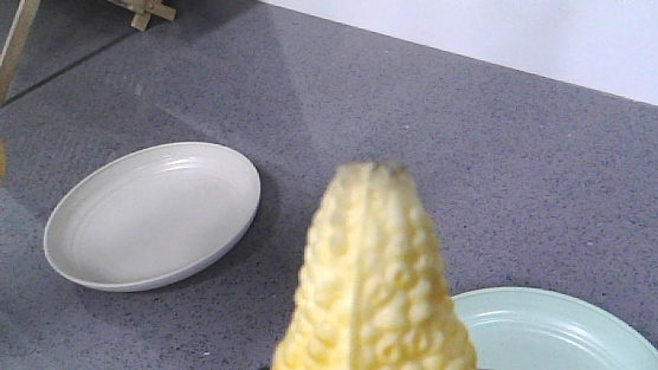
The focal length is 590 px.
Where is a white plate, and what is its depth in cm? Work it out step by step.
Location: (154, 213)
Endpoints: (45, 253), (261, 182)
Size in the image = sqrt((261 - 45)**2 + (253 - 182)**2) = 227 px
True size ~ 20.7 cm
Distance from the camera = focal length * true size / size in the image = 590 * 20.7 / 227 = 53.8 cm
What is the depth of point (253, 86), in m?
0.752
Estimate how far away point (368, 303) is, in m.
0.088
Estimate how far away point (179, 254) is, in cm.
54.7
